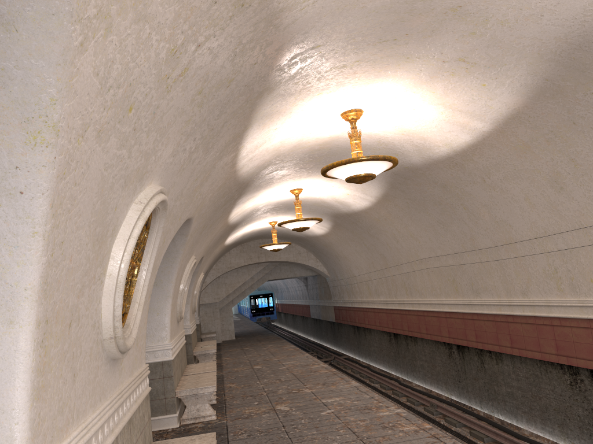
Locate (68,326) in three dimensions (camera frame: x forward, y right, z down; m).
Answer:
(2.37, -1.05, 0.48)

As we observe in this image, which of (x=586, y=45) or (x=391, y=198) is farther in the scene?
(x=391, y=198)

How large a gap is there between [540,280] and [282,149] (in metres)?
4.34

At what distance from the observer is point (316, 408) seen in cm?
773

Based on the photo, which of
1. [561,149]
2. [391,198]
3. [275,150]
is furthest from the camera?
[391,198]

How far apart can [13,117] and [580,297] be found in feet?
23.7

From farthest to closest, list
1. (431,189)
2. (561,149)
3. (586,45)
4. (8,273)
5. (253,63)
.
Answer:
(431,189) → (561,149) → (586,45) → (253,63) → (8,273)

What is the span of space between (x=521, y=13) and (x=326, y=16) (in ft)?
5.87

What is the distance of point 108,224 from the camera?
2.78 metres

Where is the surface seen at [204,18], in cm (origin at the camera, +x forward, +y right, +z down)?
(259, -46, -103)

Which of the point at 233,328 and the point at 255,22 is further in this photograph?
the point at 233,328

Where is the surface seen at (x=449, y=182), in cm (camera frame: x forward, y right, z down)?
(850, 253, -65)

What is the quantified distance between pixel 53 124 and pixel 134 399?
309 centimetres

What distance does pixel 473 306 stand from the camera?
986 centimetres

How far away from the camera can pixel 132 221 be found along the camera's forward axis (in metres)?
3.14

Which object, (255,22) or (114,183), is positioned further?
(255,22)

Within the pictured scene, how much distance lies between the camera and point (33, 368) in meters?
1.96

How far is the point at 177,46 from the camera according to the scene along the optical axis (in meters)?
2.51

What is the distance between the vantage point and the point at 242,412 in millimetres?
8032

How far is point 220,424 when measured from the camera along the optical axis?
7446 mm

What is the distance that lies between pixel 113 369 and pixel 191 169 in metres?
1.94

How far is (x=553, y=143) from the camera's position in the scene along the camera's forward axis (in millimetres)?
6051

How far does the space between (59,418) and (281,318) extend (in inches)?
1551
